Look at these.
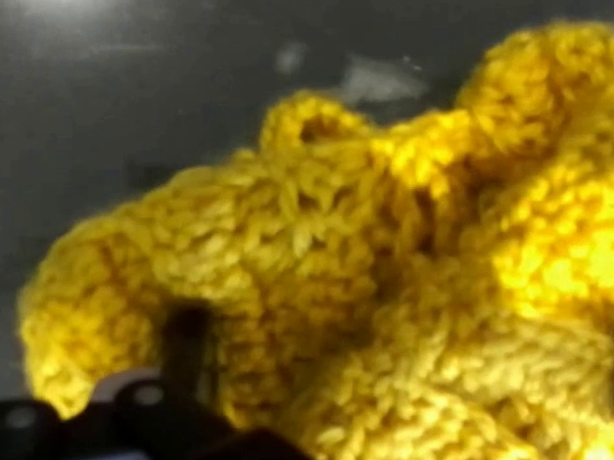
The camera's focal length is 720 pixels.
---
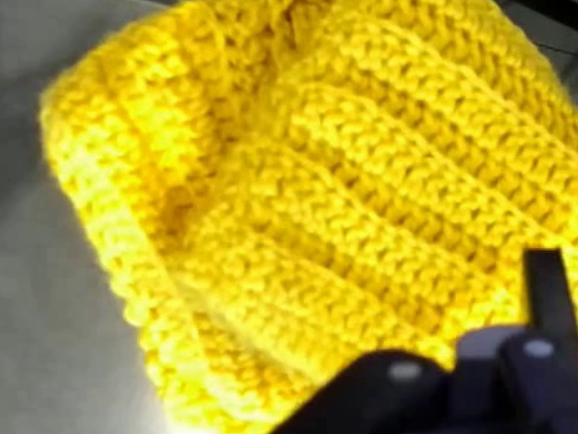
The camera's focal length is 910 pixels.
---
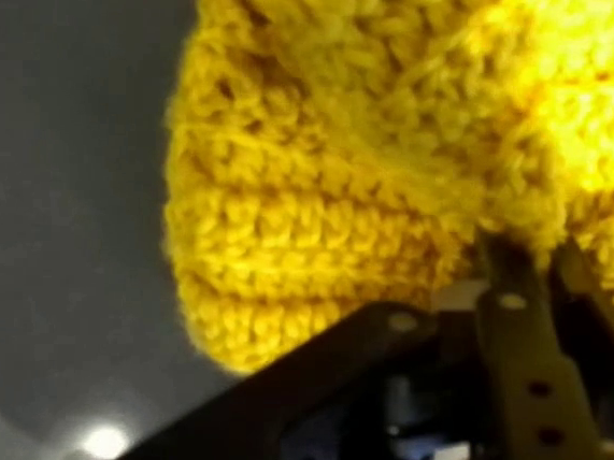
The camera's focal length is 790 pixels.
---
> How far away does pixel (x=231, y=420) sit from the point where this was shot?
About 3.9in from the camera.
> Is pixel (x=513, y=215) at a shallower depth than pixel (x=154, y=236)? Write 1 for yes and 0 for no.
1
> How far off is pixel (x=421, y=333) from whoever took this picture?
The depth is 4.6in.
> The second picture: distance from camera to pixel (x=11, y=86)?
12.8in.
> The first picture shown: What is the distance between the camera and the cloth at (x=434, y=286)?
It's 5.3in away.
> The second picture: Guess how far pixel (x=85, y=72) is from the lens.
11.1in or so.
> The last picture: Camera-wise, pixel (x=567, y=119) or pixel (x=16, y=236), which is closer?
The nearer one is pixel (x=567, y=119).
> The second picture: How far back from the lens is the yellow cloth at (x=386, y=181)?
The depth is 10.6in.
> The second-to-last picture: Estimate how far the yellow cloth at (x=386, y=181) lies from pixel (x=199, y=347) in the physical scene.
About 3.0in.
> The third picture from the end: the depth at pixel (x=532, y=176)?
That's 5.5in.
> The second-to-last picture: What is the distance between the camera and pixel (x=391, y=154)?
Roughly 10.6in.
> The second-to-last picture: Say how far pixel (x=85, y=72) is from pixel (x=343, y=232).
My estimate is 3.4in.
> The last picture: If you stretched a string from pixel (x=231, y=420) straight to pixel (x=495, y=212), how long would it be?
roughly 2.8in
